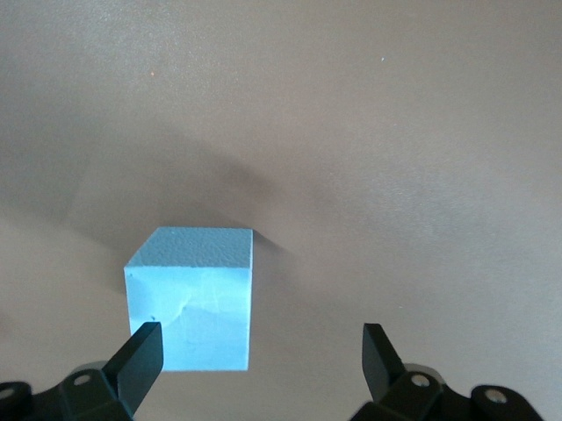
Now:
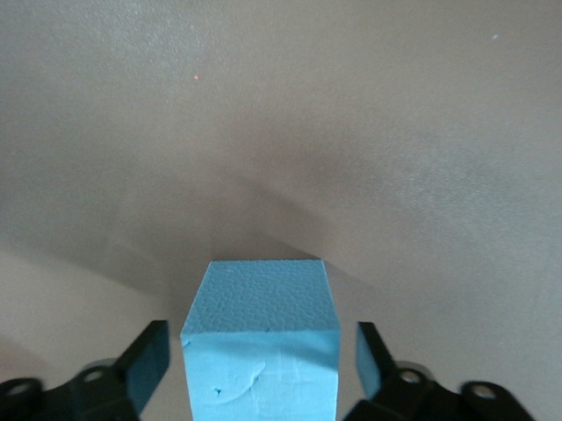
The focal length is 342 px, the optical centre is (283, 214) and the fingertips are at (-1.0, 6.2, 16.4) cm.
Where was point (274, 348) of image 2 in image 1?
[198, 281]
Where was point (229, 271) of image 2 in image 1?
[173, 233]
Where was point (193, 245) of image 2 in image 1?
[145, 211]
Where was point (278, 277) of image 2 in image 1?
[212, 237]
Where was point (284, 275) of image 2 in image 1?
[217, 237]
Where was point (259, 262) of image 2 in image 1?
[199, 228]
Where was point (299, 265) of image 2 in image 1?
[231, 231]
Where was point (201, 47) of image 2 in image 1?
[157, 50]
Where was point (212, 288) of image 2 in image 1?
[156, 242]
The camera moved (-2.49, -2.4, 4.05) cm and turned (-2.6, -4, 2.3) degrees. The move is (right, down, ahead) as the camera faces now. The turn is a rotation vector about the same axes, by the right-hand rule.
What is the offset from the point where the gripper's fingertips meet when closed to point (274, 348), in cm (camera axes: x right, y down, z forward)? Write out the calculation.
Match in image 1: (198, 281)
Lens distortion: small
With the camera's turn undone = (198, 281) rotated by (2.6, 4, -2.3) degrees = (226, 267)
Disparity in y = 267 - 348 = -81 px
Pixels from centre = 267 - 214 = 53 px
Depth = (focal length · move down - pixels from centre · move ahead) / disparity = (342 · (-2.4) - 53 · 4.05) / (-81) = (-820.8 - 214.65) / (-81) = -1035.45 / (-81) = 12.8 cm
Right of the camera = (x - centre x) · depth / focal length = (274 - 283) · 12.8 / 342 = -0.3 cm
Down from the camera = (y - centre y) · depth / focal length = (348 - 214) · 12.8 / 342 = 5.0 cm
From the fingertips = (right, down, depth) - fingertips = (-0.3, 5.0, 12.8) - (-1.0, 6.2, 16.4) = (0.7, -1.2, -3.6) cm
Between the fingers? maybe
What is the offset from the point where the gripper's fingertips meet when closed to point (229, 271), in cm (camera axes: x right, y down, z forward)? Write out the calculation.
Match in image 1: (173, 233)
Lens distortion: small
With the camera's turn undone = (173, 233) rotated by (2.6, 4, -2.3) degrees = (199, 221)
Disparity in y = 221 - 271 = -50 px
Pixels from centre = 221 - 214 = 7 px
Depth = (focal length · move down - pixels from centre · move ahead) / disparity = (342 · (-2.4) - 7 · 4.05) / (-50) = (-820.8 - 28.35) / (-50) = -849.15 / (-50) = 17.0 cm
Right of the camera = (x - centre x) · depth / focal length = (229 - 283) · 17.0 / 342 = -2.7 cm
Down from the camera = (y - centre y) · depth / focal length = (271 - 214) · 17.0 / 342 = 2.8 cm
From the fingertips = (right, down, depth) - fingertips = (-2.7, 2.8, 17.0) - (-1.0, 6.2, 16.4) = (-1.7, -3.4, 0.6) cm
Between the fingers? no
